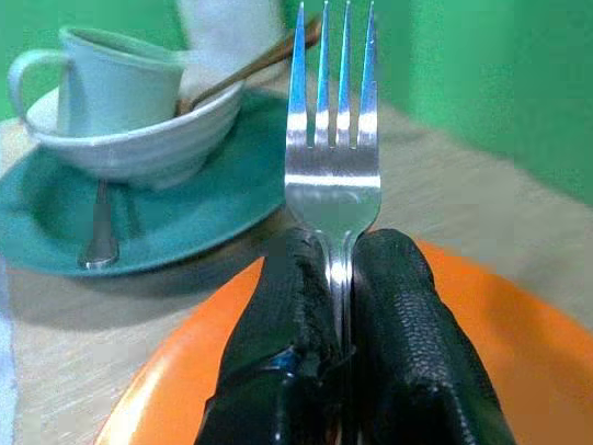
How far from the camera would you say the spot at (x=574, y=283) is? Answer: 0.211 meters.
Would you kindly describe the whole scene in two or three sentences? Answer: In the foreground, two dark gripper fingers hold a silver fork with its tines pointing up, above a round orange dish. To the left, a pale cup sits in a light bowl on a teal plate, along with other utensils. The items rest on a beige surface, with bright green behind them.
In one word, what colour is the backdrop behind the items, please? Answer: Green
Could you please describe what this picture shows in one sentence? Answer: A dark gripper holds a metal fork upright over an orange dish, with a cup, a bowl and a teal plate nearby.
